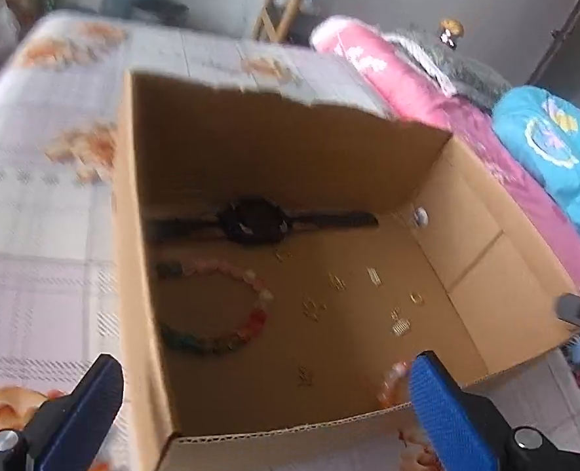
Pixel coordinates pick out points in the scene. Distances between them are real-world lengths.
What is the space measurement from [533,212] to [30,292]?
63.6 cm

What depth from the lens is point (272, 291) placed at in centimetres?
29.2

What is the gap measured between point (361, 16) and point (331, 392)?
90.99 inches

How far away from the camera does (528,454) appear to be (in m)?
0.06

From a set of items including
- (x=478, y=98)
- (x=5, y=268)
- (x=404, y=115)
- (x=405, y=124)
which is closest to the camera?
(x=5, y=268)

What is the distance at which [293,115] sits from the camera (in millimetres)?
291

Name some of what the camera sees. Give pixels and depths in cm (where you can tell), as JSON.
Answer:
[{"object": "cardboard box", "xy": [265, 435]}, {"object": "sheet", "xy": [16, 295], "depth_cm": 20.7}]

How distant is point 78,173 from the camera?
299 mm

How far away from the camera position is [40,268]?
0.23 m

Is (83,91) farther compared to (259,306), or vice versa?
(83,91)

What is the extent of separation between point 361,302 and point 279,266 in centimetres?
7.3

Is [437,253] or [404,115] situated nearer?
[437,253]

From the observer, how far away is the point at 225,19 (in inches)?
75.36

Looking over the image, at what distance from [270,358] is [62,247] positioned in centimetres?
16.2

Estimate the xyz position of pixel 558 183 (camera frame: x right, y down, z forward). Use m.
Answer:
(0.510, -0.103, 0.638)

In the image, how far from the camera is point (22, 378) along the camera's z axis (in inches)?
6.97

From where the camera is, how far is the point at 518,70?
2479 millimetres

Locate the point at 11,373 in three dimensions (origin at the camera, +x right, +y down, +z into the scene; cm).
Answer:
(-15.5, 7.6, 17.5)
